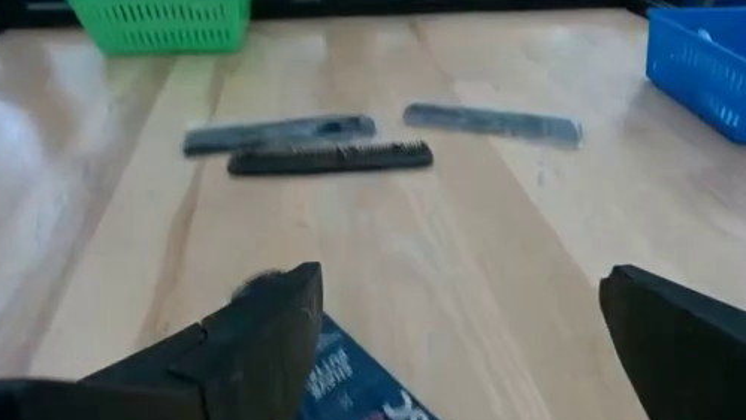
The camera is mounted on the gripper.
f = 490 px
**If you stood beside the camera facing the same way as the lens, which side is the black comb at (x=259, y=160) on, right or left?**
left

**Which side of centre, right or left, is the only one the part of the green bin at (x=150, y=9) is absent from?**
right

